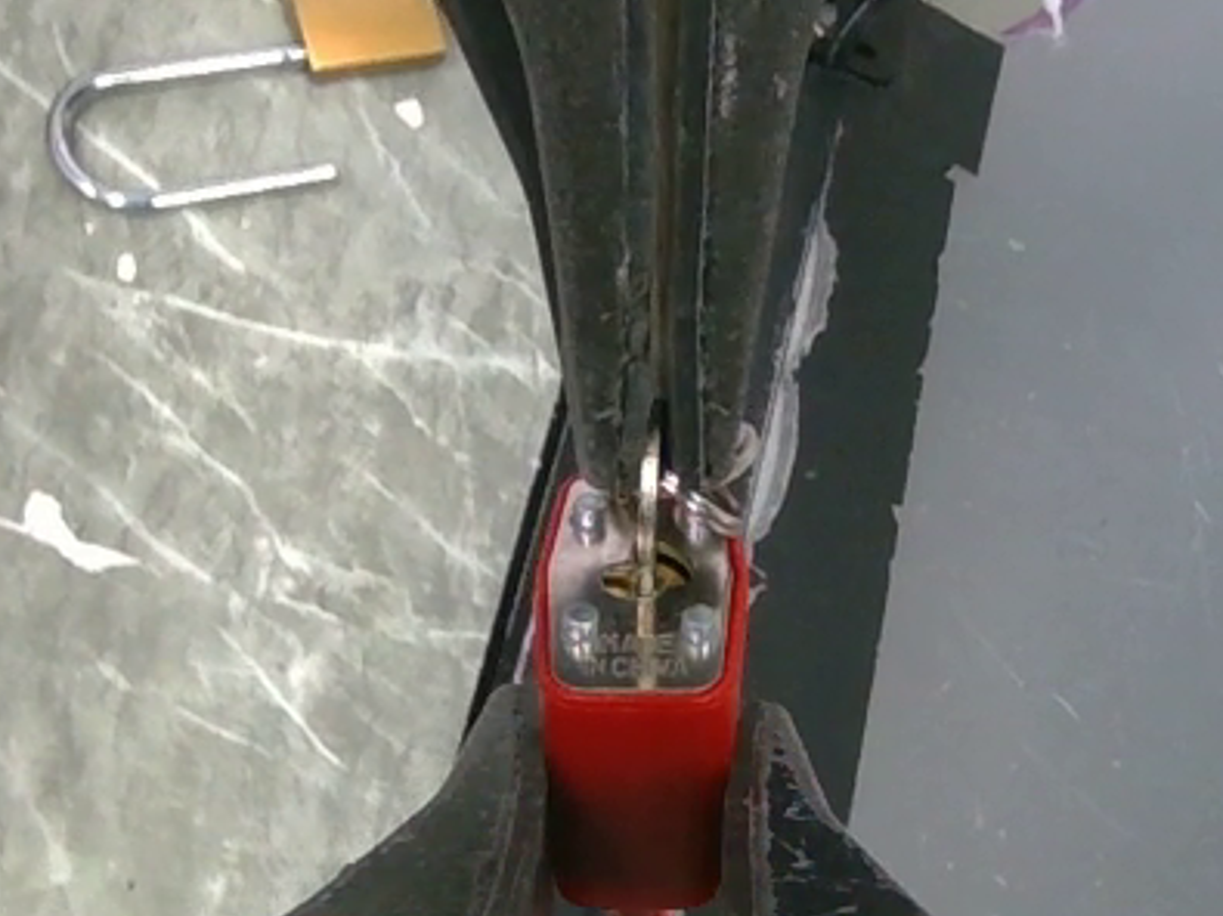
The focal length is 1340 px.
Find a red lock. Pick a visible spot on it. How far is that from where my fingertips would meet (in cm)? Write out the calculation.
Where the fingertips would meet: at (666, 725), depth ≈ 14.9 cm
Red lock: at (639, 738), depth ≈ 11.6 cm
Ahead = object depth - fingertip depth = 11.6 - 14.9 = -3.3 cm
Right of the fingertips ≈ -0.1 cm
Down from the fingertips ≈ -0.3 cm
Straight-line distance = sqrt(ahead^2 + right^2 + down^2) = sqrt((-3.3)^2 + (-0.1)^2 + (-0.3)^2) = 3.3 cm
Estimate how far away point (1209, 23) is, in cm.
59.8
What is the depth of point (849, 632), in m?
0.45
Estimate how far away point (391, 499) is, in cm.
40.7
